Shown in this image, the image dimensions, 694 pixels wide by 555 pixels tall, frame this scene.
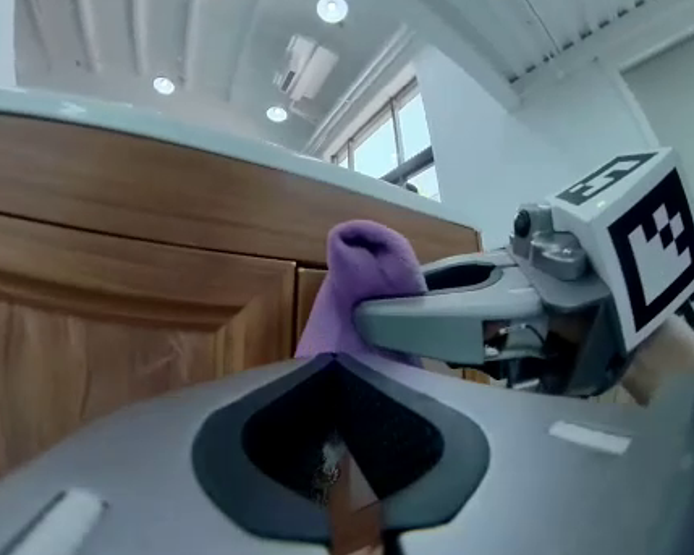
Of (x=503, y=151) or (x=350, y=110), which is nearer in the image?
(x=503, y=151)

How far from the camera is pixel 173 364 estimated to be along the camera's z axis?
0.140 m

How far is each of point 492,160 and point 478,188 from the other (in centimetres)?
37.7

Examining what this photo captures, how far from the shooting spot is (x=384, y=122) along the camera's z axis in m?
4.528

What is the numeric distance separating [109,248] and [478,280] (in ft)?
0.812

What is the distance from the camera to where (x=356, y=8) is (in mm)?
2686

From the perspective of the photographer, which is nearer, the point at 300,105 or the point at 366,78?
the point at 366,78

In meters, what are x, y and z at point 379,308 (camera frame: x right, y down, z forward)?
(0.019, 0.018, 0.143)

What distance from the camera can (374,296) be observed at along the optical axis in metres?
0.154

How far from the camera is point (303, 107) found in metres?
5.022

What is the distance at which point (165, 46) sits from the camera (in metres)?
2.931

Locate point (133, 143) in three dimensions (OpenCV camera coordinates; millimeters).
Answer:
(-153, -90, 121)

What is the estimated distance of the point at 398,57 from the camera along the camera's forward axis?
354.5 cm

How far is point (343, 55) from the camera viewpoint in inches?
145.50

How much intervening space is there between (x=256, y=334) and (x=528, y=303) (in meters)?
0.165

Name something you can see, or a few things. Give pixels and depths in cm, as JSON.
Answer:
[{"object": "cloth", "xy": [369, 274], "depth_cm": 15.0}]

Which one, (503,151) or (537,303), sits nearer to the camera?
(537,303)

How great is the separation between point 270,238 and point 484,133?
11.118 feet
